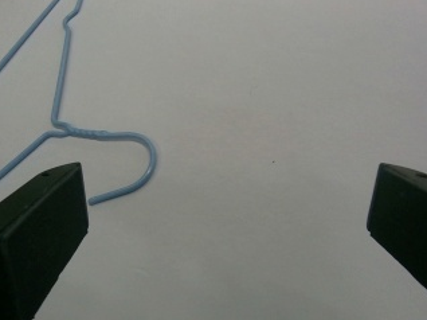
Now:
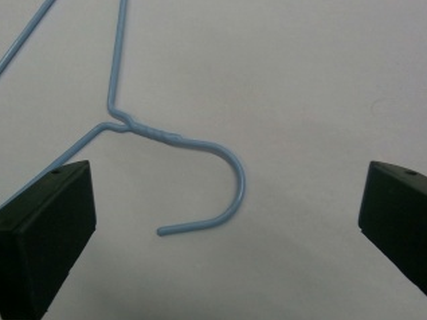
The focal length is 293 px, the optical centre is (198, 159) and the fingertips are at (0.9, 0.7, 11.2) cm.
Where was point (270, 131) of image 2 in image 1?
[175, 118]
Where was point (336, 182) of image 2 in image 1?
[225, 145]
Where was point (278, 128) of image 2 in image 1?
[181, 115]
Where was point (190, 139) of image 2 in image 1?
[113, 132]
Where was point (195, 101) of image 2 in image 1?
[118, 107]
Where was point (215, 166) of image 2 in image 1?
[133, 149]
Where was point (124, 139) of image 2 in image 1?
[64, 141]
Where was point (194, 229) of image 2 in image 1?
[116, 195]
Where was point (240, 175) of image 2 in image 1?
[151, 151]
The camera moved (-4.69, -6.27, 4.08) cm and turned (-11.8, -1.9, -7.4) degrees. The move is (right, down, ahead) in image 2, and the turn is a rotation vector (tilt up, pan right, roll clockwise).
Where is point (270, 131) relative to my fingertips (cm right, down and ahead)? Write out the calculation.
Match in image 1: (175, 118)
Lens distortion: small
With the camera's turn undone = (175, 118) rotated by (11.8, 1.9, 7.4) degrees = (194, 52)
Disparity in y = 52 - 131 = -79 px
Pixels from centre = 52 - 159 = -107 px
Depth = (focal length * move down - pixels from centre * move ahead) / disparity = (293 * (-6.27) - (-107) * 4.08) / (-79) = (-1837.11 - (-436.56)) / (-79) = -1400.55 / (-79) = 17.7 cm
Right of the camera = (x - centre x) * depth / focal length = (270 - 198) * 17.7 / 293 = 4.3 cm
Down from the camera = (y - centre y) * depth / focal length = (131 - 159) * 17.7 / 293 = -1.7 cm
Offset = (right, down, depth) - fingertips = (4.3, -1.7, 17.7) - (0.9, 0.7, 11.2) = (3.4, -2.4, 6.5) cm
Would closing now pinch that exact spot? no
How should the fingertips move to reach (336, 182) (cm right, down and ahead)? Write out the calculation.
Match in image 1: (225, 145)
Lens distortion: small
With the camera's turn undone = (225, 145) rotated by (11.8, 1.9, 7.4) degrees = (241, 87)
Disparity in x = 241 - 336 = -95 px
Pixels from centre = 241 - 198 = 43 px
Depth = (focal length * move right - pixels from centre * move ahead) / disparity = (293 * (-4.69) - 43 * 4.08) / (-95) = (-1374.17 - 175.44) / (-95) = -1549.61 / (-95) = 16.3 cm
Right of the camera = (x - centre x) * depth / focal length = (336 - 198) * 16.3 / 293 = 7.7 cm
Down from the camera = (y - centre y) * depth / focal length = (182 - 159) * 16.3 / 293 = 1.3 cm
Offset = (right, down, depth) - fingertips = (7.7, 1.3, 16.3) - (0.9, 0.7, 11.2) = (6.8, 0.6, 5.1) cm
Would closing now pinch that exact spot? no
